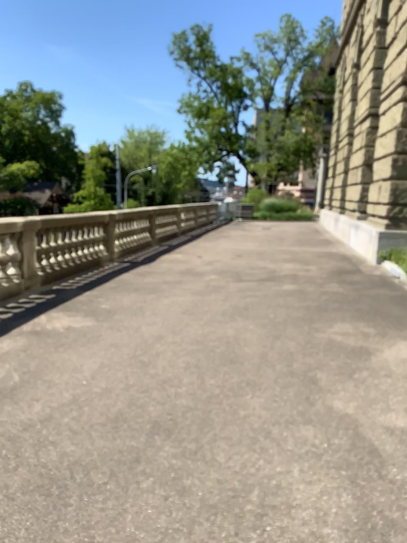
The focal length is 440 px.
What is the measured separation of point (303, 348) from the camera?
4129 mm

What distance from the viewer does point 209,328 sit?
4.80 metres

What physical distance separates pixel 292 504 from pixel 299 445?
502mm

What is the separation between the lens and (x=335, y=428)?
2.78m

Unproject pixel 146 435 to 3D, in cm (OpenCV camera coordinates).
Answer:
(-34, 103, 269)

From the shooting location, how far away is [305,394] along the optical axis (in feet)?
10.6

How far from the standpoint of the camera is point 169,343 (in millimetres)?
4336

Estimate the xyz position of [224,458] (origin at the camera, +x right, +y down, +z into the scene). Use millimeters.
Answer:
(123, 1074, 2465)

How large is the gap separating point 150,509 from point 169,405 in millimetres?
979

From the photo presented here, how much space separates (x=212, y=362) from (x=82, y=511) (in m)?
1.88

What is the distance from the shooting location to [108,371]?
362 cm

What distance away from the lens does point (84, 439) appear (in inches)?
104

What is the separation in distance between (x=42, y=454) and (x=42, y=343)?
2.04 meters

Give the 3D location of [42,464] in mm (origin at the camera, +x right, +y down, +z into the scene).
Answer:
(-869, 1078, 2396)

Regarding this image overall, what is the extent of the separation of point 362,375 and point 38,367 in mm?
2657

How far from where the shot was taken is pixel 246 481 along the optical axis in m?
2.28

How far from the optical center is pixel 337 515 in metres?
2.04
